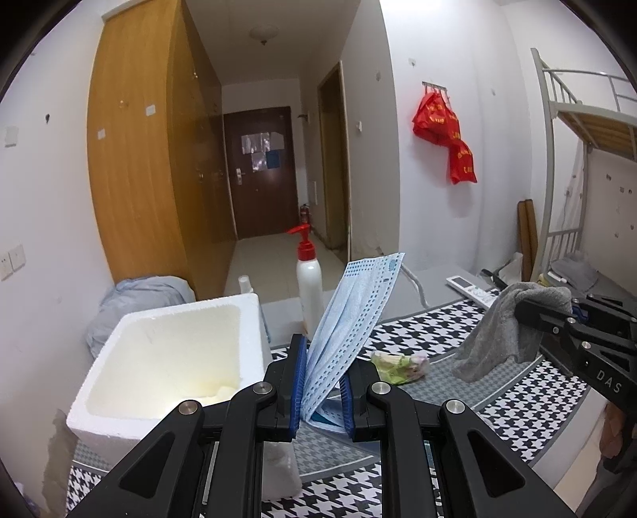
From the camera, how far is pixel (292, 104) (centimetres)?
306.9 centimetres

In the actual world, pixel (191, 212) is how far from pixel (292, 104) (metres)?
2.806 metres

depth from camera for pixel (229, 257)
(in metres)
2.806 metres

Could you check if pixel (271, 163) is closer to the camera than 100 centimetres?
nope

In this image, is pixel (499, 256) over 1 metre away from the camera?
yep

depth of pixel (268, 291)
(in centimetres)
217.5 centimetres

